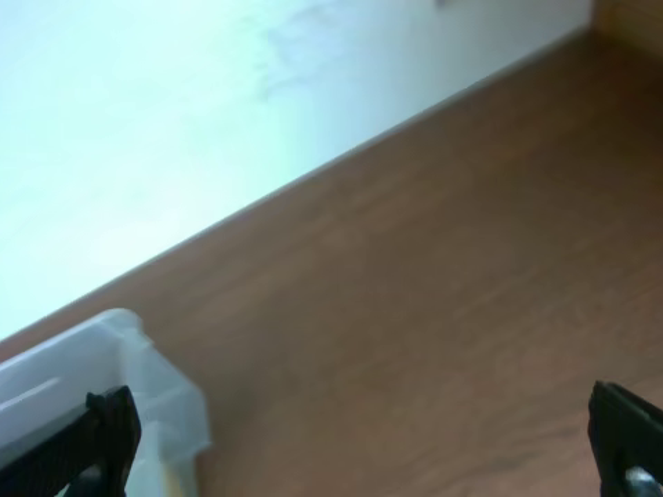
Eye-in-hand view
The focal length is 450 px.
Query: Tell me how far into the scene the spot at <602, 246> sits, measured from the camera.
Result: It's roughly 416 mm from the lens.
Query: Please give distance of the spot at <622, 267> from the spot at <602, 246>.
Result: Just about 27 mm.
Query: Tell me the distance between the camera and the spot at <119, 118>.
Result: That's 471 mm.
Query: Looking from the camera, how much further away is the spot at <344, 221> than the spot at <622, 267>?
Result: Around 139 mm deeper.
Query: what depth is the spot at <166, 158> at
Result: 520 mm or so.
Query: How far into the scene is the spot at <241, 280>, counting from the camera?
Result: The spot at <241, 280> sits about 537 mm away.
